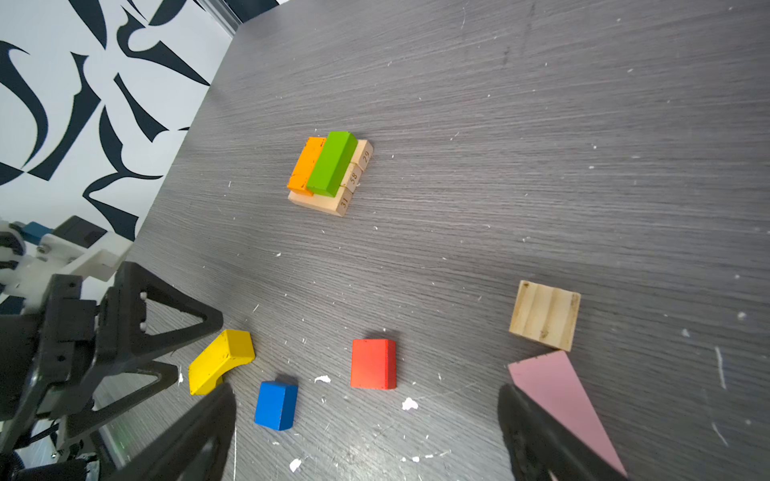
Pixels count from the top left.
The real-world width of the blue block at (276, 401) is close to 3.3 cm.
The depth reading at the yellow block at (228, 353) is 25.0 cm.
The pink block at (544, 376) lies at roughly 13.9 cm from the camera.
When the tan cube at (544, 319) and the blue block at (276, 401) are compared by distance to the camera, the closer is the tan cube.
